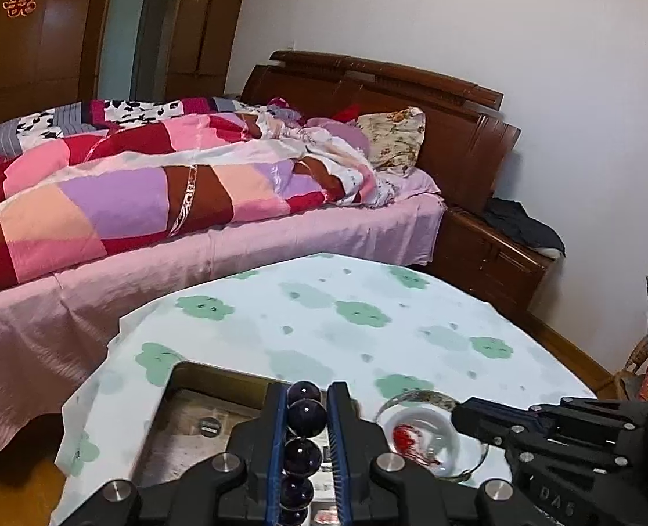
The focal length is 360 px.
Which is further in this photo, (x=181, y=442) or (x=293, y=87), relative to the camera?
(x=293, y=87)

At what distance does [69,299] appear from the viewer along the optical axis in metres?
0.57

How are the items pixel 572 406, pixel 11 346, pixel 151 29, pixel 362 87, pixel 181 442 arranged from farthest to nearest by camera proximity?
1. pixel 151 29
2. pixel 362 87
3. pixel 11 346
4. pixel 181 442
5. pixel 572 406

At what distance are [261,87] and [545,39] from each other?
1.99 m

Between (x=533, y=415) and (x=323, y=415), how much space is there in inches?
5.30

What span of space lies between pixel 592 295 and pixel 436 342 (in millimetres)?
1574

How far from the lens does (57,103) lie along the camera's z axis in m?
2.09

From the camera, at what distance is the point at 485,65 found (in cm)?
156.2

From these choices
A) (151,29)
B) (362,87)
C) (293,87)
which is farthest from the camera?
(151,29)

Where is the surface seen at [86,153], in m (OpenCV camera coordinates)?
(-0.644, -0.322, 0.794)

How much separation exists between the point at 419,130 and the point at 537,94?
0.68 metres

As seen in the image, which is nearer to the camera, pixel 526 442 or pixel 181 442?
pixel 526 442

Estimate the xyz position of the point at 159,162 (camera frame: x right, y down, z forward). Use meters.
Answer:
(-0.436, -0.281, 0.868)

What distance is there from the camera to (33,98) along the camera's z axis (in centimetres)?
189.7

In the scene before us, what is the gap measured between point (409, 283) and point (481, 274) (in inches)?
43.56

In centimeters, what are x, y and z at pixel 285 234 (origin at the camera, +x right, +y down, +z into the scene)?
(-10.4, -7.8, 97.7)

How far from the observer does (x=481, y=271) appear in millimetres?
1473

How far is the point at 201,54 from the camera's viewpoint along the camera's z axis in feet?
9.16

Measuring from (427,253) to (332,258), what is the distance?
3.760 feet

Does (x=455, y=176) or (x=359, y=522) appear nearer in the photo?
(x=359, y=522)

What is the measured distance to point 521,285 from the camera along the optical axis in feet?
4.39

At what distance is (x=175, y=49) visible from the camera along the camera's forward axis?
8.309 ft

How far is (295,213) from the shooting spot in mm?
1074
